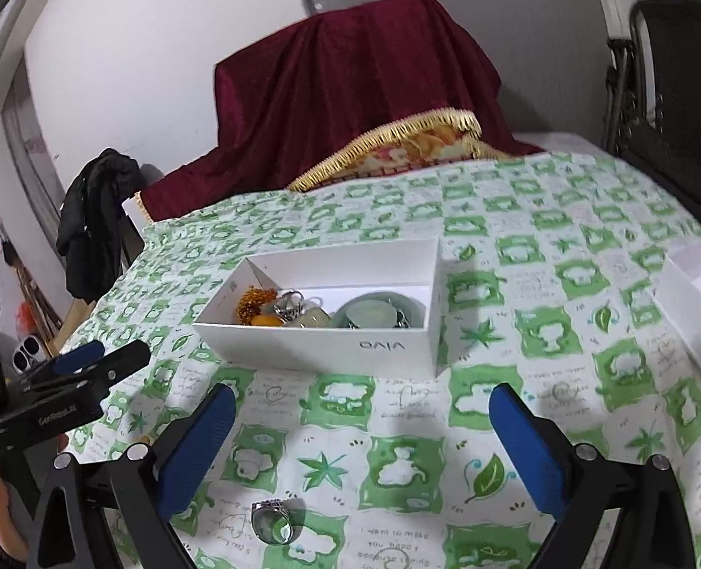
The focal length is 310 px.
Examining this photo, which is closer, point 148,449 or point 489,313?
point 148,449

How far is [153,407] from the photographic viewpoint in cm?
22.3

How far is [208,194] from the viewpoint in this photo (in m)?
0.529

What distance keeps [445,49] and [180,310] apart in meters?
0.500

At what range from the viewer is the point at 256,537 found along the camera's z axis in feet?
0.403

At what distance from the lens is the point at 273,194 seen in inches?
20.95

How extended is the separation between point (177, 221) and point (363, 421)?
598 millimetres

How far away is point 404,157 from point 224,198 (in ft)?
1.102

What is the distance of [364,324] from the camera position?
21.8 cm

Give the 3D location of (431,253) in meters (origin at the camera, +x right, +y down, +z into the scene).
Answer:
(0.062, -0.024, 0.231)

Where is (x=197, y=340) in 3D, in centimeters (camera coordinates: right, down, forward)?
(-15.6, 5.4, 28.2)

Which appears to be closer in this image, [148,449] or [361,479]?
[148,449]

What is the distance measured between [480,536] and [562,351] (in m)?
0.123

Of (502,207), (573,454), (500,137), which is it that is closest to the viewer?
(573,454)

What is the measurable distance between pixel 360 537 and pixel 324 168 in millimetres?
505

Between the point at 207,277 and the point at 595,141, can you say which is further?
the point at 595,141

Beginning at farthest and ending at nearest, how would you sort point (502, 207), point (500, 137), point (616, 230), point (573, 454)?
point (500, 137), point (502, 207), point (616, 230), point (573, 454)

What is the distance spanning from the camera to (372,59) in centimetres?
37.0

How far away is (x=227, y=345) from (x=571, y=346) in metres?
0.250

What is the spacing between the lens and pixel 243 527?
0.421 feet

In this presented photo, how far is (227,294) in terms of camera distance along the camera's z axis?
0.264 metres

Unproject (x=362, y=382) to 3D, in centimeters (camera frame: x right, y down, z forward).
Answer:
(0.8, 6.4, 19.4)

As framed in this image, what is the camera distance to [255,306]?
26.3 cm
